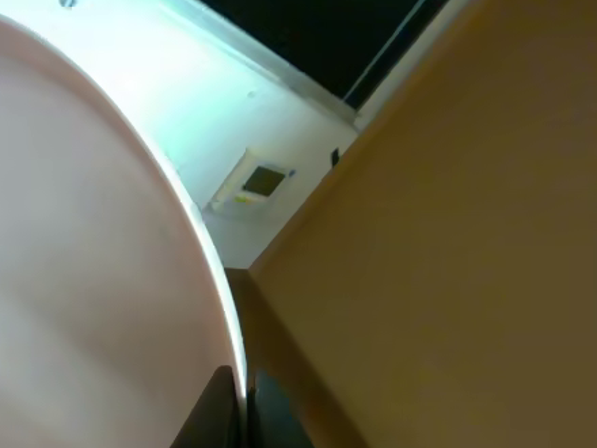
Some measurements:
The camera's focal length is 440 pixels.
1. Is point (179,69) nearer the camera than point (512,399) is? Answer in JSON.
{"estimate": true}
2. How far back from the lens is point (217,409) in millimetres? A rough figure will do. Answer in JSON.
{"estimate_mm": 71}
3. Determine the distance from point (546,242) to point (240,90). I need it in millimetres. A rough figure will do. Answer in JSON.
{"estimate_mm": 488}
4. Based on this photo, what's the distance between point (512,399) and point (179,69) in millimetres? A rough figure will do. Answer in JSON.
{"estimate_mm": 651}
